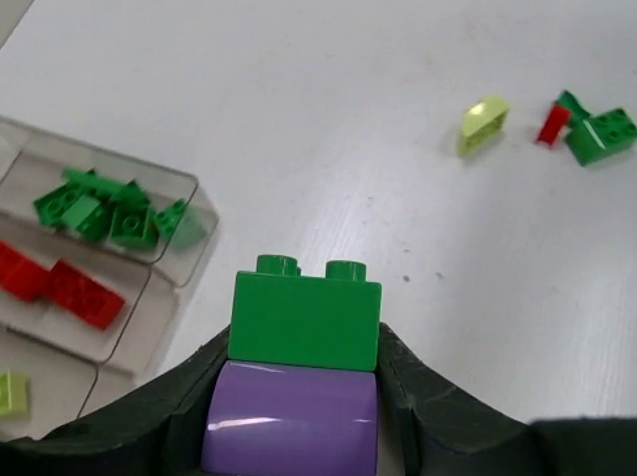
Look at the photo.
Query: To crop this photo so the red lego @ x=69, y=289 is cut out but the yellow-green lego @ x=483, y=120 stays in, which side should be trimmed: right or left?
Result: left
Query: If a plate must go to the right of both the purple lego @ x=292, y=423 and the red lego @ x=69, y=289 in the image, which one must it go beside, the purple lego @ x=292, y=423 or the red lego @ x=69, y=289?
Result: the purple lego
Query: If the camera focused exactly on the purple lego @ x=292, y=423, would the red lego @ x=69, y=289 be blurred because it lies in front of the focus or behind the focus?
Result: behind the focus
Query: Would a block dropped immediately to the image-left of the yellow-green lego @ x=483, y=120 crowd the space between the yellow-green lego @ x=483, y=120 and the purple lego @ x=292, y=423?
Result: yes
